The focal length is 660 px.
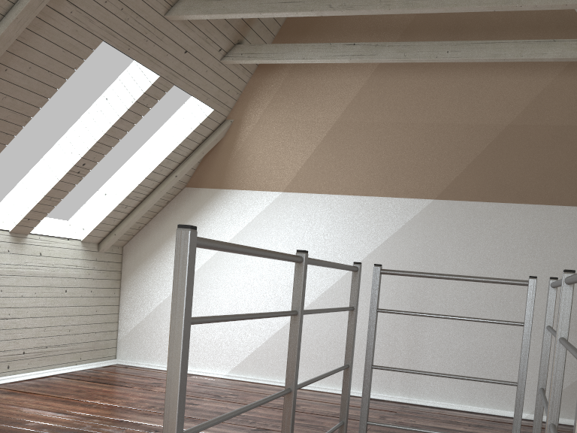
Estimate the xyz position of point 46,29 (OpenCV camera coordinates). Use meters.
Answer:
(-0.97, -0.73, 2.88)

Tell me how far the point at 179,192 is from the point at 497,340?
2.38 m

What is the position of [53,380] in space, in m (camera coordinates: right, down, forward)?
(-1.42, 0.98, 3.95)

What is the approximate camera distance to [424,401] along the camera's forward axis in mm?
4017

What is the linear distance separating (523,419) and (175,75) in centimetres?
279

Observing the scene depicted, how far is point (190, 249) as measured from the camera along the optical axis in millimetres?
1373

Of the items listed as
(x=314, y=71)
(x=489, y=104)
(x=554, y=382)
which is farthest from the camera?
(x=314, y=71)

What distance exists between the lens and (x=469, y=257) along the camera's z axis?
406cm

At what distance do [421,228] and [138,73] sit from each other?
6.15ft

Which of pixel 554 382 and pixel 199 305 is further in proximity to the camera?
pixel 199 305

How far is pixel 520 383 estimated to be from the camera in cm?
260

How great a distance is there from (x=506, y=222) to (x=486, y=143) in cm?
50

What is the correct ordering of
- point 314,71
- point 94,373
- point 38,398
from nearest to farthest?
point 38,398, point 314,71, point 94,373

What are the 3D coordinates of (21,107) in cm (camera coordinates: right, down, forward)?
(-118, -47, 312)

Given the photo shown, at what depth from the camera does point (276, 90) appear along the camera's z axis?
164 inches

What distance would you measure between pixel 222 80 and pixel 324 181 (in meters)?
0.90

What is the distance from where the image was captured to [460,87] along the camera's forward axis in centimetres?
378

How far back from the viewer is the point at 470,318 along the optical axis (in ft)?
8.89

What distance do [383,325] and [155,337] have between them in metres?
1.65

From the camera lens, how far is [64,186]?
12.5ft

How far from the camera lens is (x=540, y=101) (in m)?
3.68

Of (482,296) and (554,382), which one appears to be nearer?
(554,382)

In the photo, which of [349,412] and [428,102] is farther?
[428,102]
